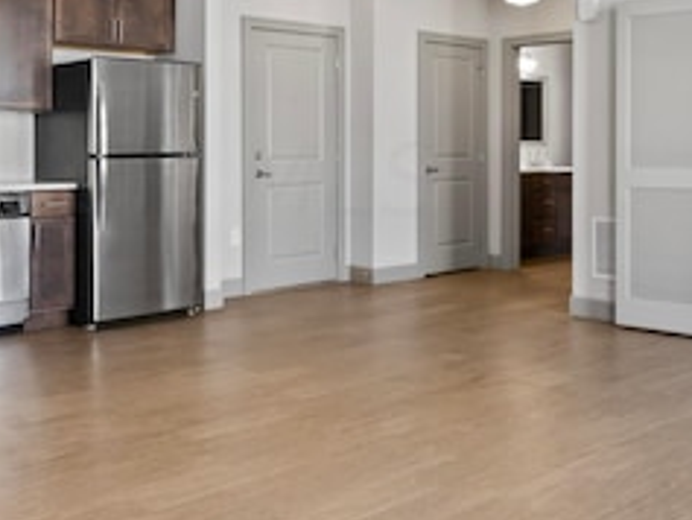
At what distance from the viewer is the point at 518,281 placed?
8.27 meters

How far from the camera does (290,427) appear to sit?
3.83m

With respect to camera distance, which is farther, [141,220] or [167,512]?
[141,220]

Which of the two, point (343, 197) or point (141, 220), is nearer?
point (141, 220)

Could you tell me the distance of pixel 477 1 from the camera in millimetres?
8793

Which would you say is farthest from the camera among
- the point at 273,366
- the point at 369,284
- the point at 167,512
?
the point at 369,284

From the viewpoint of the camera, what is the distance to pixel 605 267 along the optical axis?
6.47 metres

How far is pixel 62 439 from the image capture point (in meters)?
3.58

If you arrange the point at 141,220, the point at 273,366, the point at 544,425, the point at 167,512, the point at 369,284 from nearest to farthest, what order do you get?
the point at 167,512
the point at 544,425
the point at 273,366
the point at 141,220
the point at 369,284

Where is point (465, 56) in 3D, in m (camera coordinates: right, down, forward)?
(1.09, -1.90, 8.69)

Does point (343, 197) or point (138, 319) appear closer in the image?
point (138, 319)

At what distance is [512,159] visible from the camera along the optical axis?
29.7ft

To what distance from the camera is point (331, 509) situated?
2988 millimetres

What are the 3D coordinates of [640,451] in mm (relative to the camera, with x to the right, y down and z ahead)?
(1072, 693, 3665)

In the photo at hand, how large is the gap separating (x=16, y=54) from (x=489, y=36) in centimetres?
485

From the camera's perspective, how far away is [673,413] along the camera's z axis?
421 centimetres

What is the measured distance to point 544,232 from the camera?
9.93m

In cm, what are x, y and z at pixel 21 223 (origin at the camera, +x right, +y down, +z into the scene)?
(-196, -22, 548)

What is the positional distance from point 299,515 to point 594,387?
7.08 feet

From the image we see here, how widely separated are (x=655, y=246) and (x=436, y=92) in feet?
9.85

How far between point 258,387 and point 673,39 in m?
3.35

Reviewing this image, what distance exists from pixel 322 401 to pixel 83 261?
2.30 m

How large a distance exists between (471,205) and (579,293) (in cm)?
247
